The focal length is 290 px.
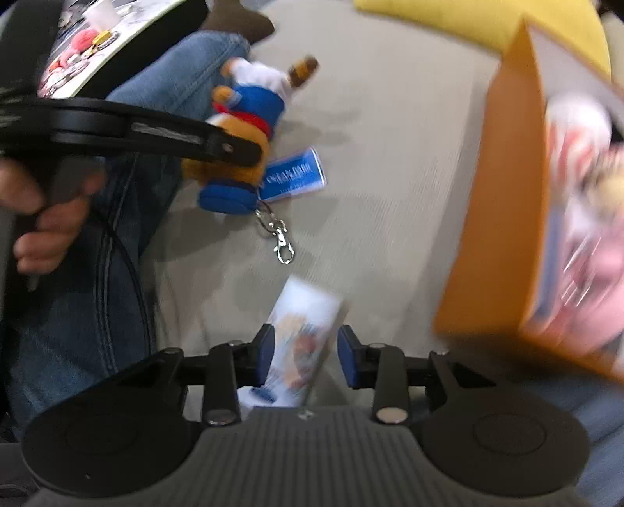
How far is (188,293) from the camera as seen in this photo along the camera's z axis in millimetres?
252

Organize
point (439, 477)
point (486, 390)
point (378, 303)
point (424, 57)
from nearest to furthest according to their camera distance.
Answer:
point (439, 477) → point (486, 390) → point (378, 303) → point (424, 57)

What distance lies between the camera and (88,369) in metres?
0.17

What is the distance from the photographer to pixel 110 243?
7.81 inches

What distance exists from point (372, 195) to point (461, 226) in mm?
84

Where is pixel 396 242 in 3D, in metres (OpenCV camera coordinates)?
(0.068, -0.019, 0.238)

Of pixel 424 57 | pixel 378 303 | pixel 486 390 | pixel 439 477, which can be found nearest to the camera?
pixel 439 477

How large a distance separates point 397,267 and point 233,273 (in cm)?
14.0

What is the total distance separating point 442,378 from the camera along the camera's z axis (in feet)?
0.23

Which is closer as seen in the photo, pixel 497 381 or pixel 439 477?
pixel 439 477

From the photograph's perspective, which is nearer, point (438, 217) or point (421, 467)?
point (421, 467)

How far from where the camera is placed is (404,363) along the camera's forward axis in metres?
0.09

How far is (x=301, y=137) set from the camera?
0.921ft

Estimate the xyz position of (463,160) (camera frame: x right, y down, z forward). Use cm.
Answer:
(14.8, -10.5, 25.1)

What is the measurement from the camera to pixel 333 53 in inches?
12.58

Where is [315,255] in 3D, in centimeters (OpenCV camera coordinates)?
(0.0, -0.8, 24.5)

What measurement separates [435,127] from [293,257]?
0.662 ft

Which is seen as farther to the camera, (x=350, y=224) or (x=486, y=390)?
(x=350, y=224)

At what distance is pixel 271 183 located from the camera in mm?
265

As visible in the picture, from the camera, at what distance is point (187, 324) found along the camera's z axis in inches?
9.63

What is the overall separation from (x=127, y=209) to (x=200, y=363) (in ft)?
0.64

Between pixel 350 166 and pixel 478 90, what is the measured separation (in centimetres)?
20.7

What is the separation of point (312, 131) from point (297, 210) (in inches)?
3.69
